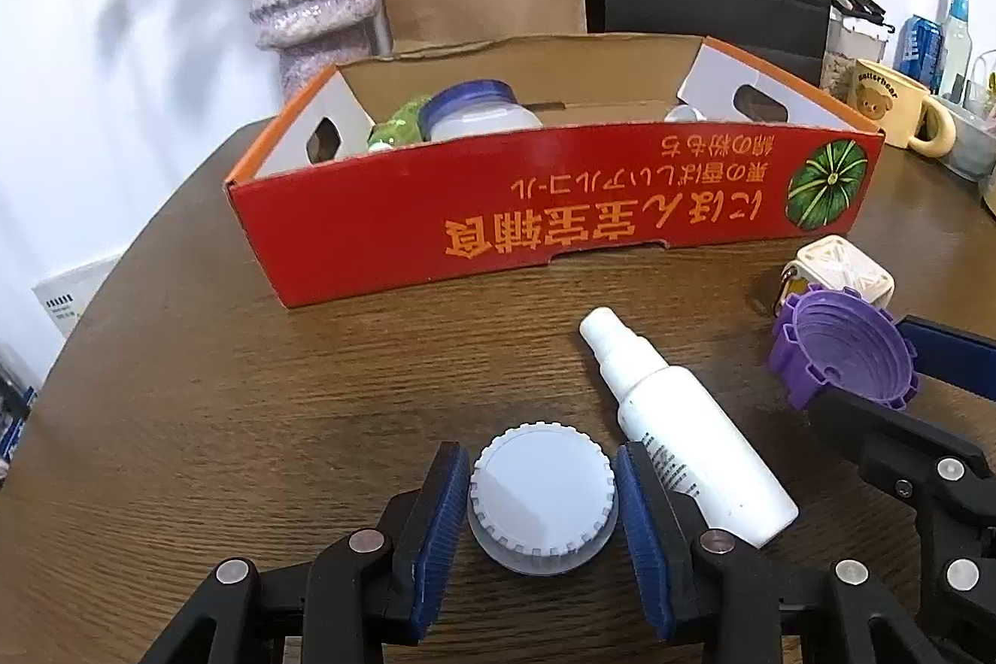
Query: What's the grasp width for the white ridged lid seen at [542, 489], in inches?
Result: My estimate is 1.4 in.
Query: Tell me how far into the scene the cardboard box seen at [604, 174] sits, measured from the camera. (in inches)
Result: The camera is 7.1 in from the cardboard box seen at [604, 174].
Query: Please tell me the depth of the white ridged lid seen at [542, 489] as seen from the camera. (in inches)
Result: 4.3 in, roughly.
